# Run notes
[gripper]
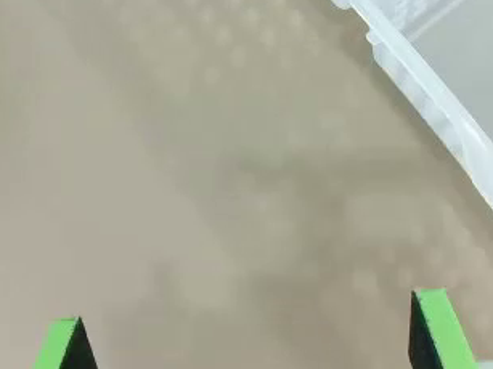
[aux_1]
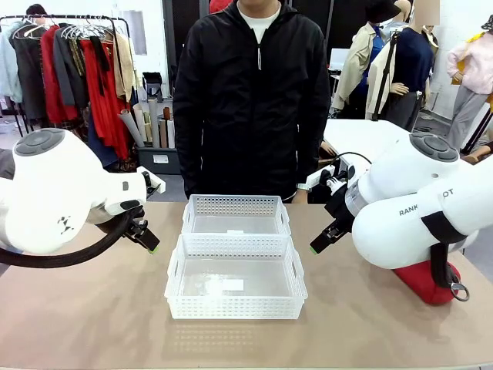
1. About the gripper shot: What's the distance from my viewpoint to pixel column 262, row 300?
approx. 9.7 inches
